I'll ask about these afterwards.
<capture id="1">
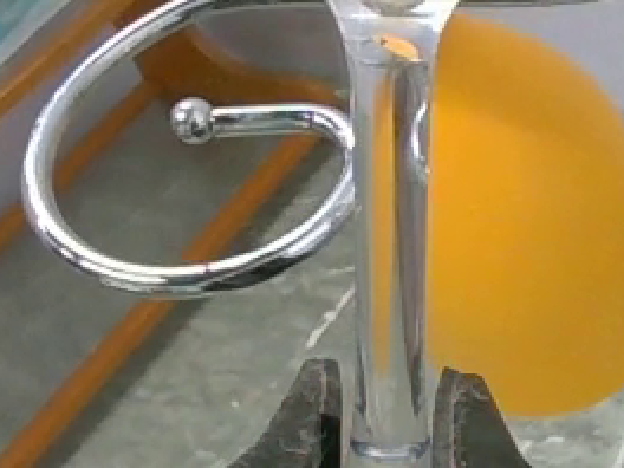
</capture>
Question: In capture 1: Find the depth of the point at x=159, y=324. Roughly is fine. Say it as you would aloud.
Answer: sixty-three centimetres

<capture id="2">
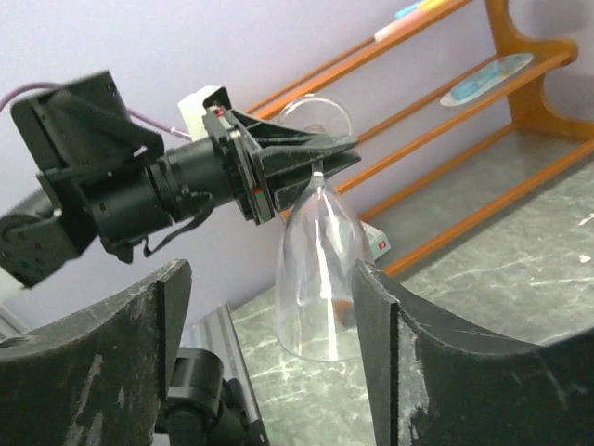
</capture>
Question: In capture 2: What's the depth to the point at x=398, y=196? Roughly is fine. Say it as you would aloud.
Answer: seventy-five centimetres

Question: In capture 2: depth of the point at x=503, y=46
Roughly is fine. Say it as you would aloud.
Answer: sixty-nine centimetres

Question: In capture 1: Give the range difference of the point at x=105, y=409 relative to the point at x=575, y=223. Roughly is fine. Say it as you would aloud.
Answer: thirty-six centimetres

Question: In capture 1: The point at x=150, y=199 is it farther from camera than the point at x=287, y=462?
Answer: yes

